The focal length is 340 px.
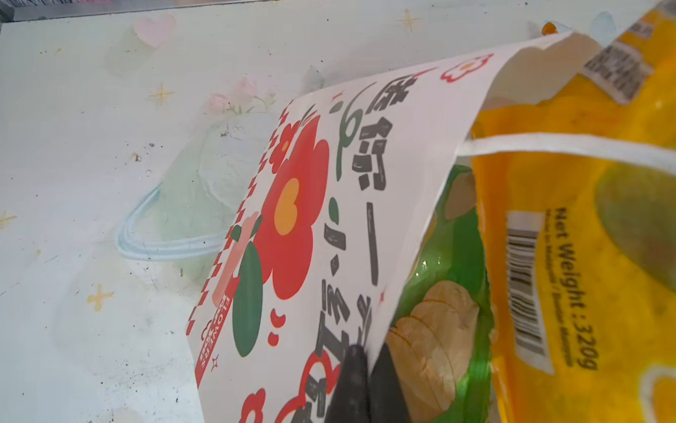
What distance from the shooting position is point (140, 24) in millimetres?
446

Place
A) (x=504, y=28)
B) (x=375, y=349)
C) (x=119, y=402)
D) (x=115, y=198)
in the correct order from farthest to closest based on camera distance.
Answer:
(x=504, y=28), (x=115, y=198), (x=119, y=402), (x=375, y=349)

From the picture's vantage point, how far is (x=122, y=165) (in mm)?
403

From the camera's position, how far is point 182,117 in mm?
414

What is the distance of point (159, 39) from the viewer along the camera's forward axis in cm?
44.0

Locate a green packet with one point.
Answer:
(451, 257)

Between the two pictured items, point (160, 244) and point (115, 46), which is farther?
point (115, 46)

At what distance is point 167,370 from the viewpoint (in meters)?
0.356

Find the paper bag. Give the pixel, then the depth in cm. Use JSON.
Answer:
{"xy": [315, 215], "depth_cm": 14.1}

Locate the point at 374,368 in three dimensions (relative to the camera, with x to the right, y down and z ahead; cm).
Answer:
(0.9, 3.5, 8.7)

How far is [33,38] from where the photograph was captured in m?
0.446

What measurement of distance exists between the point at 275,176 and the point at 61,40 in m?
0.434

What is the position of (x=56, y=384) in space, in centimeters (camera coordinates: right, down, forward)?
(-25.6, 14.6, 35.8)

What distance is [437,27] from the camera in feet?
1.413

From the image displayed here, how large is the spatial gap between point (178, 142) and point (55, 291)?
0.586 ft

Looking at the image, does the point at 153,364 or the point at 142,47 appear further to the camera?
the point at 142,47

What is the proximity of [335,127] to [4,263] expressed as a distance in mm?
416

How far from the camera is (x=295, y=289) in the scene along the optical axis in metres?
0.140

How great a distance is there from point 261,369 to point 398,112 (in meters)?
0.109
